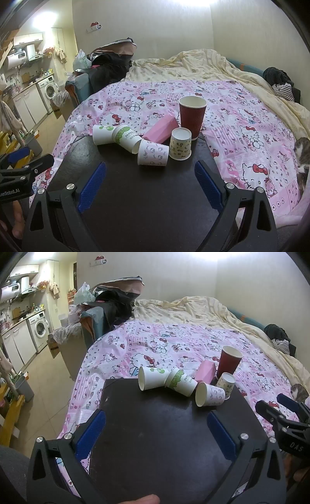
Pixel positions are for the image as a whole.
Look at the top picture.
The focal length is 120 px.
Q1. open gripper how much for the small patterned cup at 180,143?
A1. 58 mm

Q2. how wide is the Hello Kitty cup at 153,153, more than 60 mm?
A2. Yes

